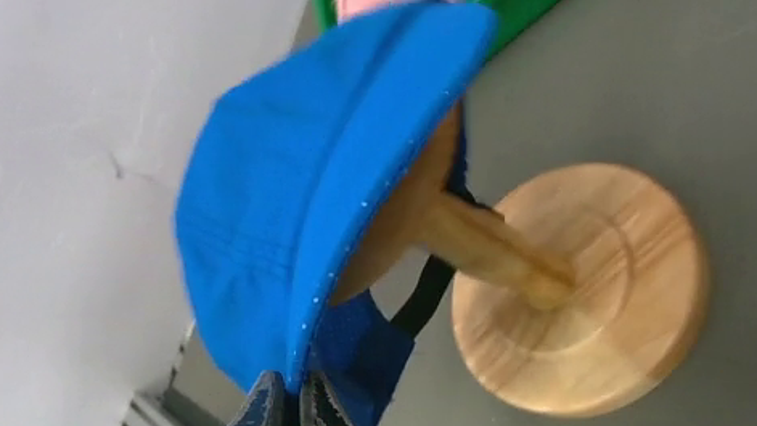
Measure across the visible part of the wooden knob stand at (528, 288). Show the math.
Actual size ≈ 14.9 cm
Edges: (477, 377), (601, 164)
Apparent size = √((601 − 477)² + (377 − 164)²) = 246 px
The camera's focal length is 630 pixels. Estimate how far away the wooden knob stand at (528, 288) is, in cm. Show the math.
Depth = focal length × actual size ÷ apparent size = 630 × 14.9 ÷ 246 = 38.2 cm
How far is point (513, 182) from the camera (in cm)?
44.8
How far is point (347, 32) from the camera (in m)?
0.214
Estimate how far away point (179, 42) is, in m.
0.759
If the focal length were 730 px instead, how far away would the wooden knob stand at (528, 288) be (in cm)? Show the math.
Depth = focal length × actual size ÷ apparent size = 730 × 14.9 ÷ 246 = 44.2 cm
